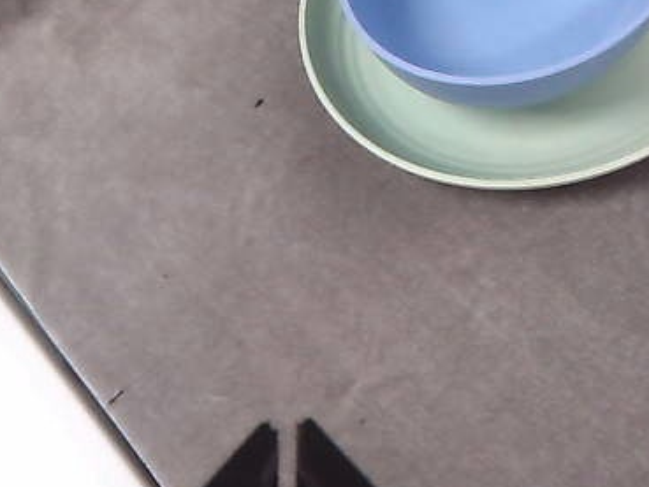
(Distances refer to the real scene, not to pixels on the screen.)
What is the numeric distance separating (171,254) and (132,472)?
3.98 inches

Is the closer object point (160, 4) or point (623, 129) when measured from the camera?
point (623, 129)

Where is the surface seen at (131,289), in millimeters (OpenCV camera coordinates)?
(-92, 22, 371)

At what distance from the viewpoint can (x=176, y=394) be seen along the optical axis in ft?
1.130

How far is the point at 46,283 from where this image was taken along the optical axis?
38.5 cm

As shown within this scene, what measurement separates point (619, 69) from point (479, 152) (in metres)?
0.066

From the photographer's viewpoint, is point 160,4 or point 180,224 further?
point 160,4

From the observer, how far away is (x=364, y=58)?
0.383m

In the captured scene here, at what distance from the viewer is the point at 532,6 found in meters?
0.364

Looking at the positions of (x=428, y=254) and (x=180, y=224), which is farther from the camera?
(x=180, y=224)

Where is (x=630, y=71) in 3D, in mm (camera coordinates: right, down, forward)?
(127, -72, 340)

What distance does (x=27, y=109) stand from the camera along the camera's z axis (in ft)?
1.419

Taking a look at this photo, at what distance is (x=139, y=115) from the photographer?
0.410 meters

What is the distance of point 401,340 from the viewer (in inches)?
12.91

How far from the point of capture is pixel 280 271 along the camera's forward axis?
0.355 meters

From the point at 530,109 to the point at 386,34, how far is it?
7.1 cm

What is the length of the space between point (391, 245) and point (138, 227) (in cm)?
12.6
